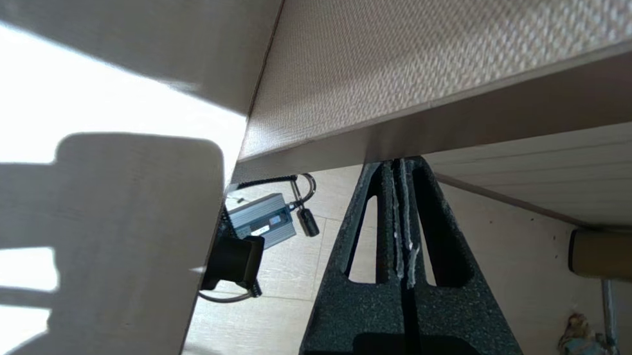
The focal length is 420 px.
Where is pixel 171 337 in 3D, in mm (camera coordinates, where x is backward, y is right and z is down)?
(-144, -48, 54)

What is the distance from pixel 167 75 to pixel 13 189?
58 millimetres

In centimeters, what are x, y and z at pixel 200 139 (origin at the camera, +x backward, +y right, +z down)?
(-15.3, -4.1, -1.4)

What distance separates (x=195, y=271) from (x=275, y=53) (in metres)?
0.086

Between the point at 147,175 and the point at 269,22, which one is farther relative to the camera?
the point at 269,22

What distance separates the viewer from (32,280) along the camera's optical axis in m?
0.128

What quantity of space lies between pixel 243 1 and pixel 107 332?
0.413ft

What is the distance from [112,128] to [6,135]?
0.090 ft

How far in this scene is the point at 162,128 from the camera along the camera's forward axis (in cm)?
14.7

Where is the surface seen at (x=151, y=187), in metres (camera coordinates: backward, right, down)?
(-0.145, -0.055, 0.003)

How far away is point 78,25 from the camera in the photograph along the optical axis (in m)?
0.139

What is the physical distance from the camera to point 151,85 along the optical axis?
0.482 feet

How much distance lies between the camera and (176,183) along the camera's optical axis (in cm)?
14.8

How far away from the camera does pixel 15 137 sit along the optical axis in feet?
0.425

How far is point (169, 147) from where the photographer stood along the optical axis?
14.8 cm

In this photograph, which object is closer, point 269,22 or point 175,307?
point 175,307

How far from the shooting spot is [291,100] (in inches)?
4.95

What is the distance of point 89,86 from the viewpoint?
13.9 centimetres

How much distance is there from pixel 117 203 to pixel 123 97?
3.5 centimetres

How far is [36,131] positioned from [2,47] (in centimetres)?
2.6
